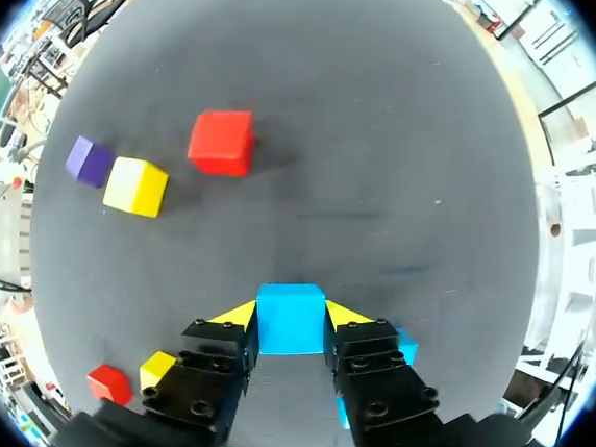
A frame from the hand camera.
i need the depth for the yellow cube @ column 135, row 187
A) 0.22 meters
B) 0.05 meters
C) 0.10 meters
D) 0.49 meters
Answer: C
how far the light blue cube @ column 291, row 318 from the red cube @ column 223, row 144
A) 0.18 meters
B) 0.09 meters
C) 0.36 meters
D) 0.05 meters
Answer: B
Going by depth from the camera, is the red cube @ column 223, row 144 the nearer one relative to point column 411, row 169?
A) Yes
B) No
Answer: A
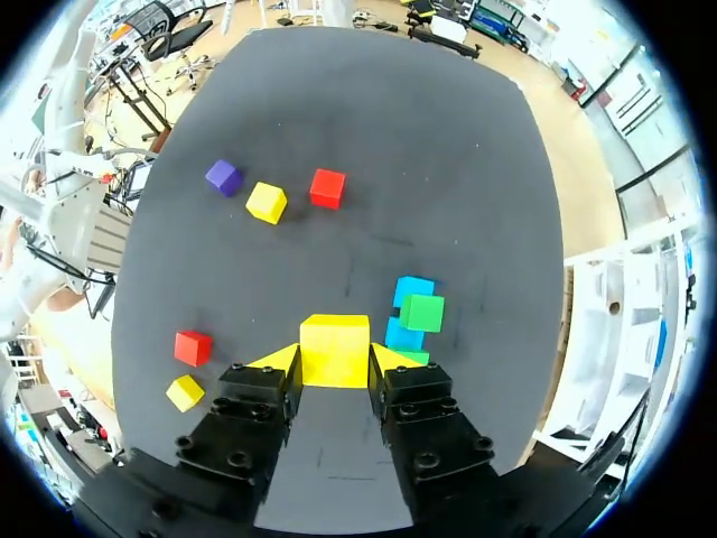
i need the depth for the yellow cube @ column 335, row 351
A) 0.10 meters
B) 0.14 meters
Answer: A
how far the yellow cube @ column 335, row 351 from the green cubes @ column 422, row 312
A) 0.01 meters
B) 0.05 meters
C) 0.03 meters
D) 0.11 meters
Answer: D
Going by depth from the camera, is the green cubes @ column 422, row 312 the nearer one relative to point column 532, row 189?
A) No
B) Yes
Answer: B
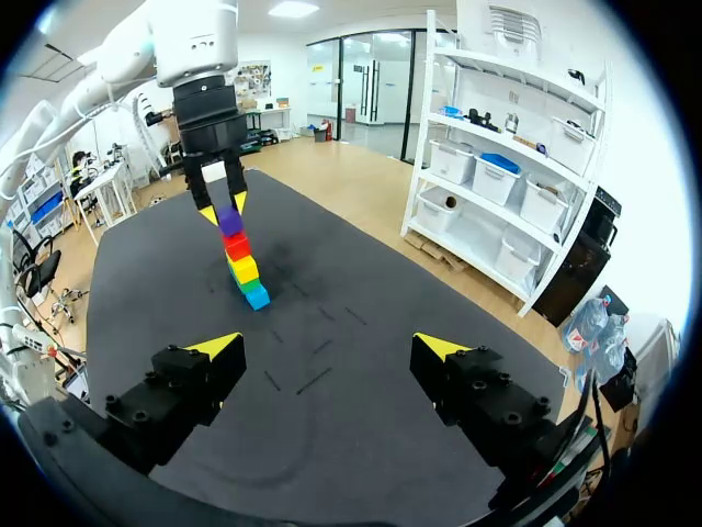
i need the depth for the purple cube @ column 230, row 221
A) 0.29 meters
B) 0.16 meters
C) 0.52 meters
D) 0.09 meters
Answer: A
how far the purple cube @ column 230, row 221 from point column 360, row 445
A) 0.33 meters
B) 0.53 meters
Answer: A
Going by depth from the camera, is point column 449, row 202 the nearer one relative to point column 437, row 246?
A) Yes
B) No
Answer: A
